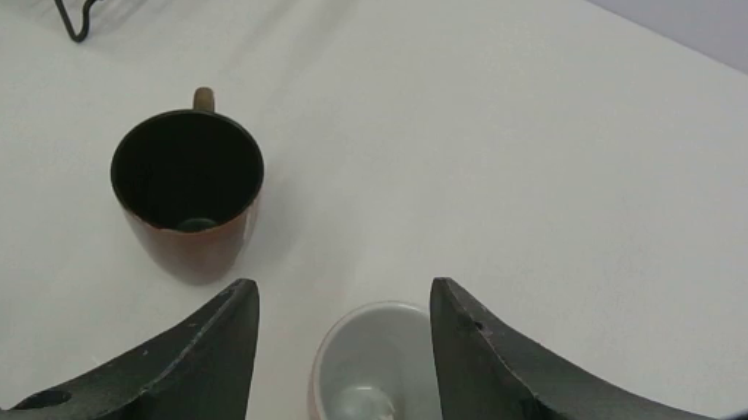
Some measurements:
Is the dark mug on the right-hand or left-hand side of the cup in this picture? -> left
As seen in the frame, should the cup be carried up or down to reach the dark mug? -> up
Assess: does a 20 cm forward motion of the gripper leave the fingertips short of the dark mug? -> no
